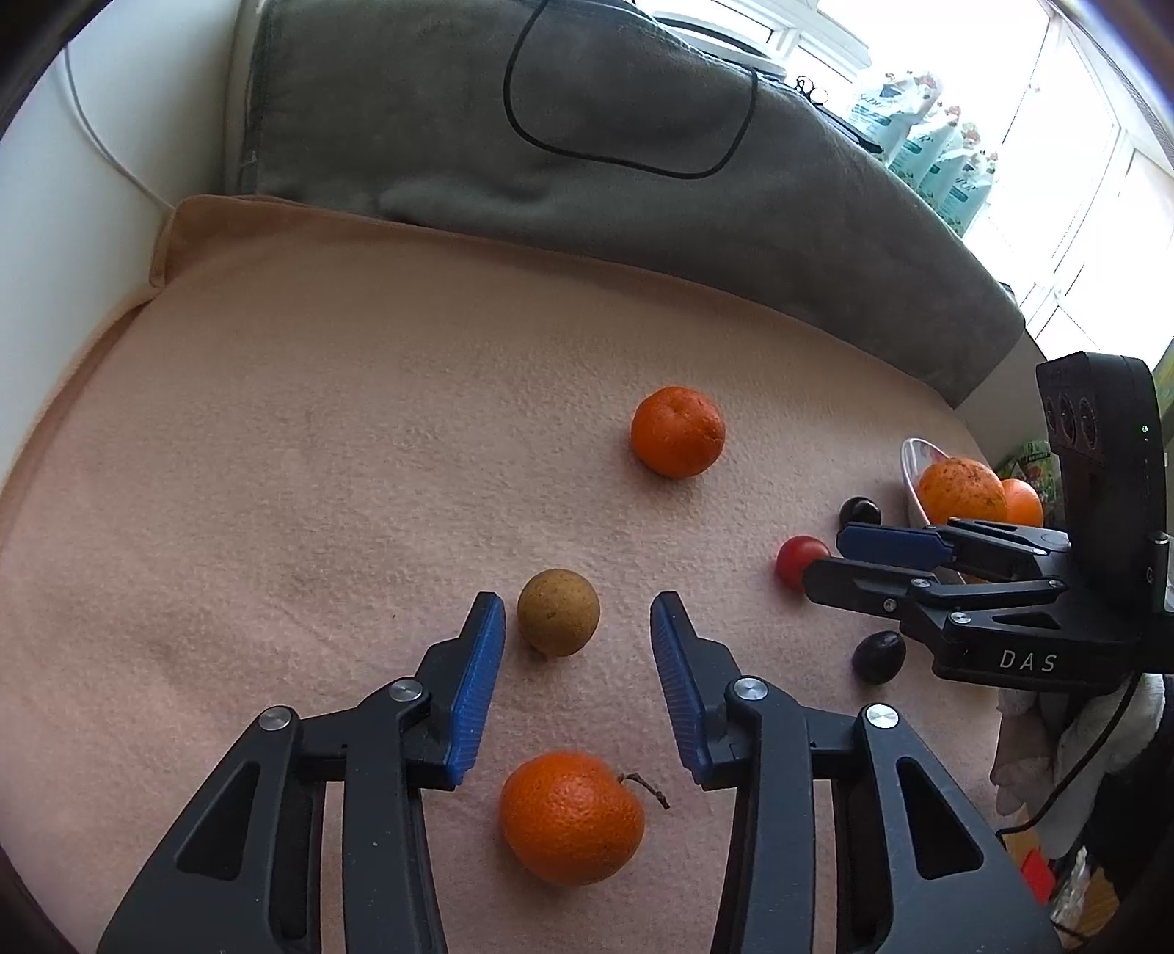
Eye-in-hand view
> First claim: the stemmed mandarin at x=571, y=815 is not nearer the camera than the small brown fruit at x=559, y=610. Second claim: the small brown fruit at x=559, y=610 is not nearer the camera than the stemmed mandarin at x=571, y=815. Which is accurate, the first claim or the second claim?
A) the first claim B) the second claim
B)
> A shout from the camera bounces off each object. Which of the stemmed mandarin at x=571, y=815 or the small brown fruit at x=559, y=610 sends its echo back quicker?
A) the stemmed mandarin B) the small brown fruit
A)
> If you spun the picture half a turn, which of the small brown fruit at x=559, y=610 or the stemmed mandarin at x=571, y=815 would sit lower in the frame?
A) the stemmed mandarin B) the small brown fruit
B)
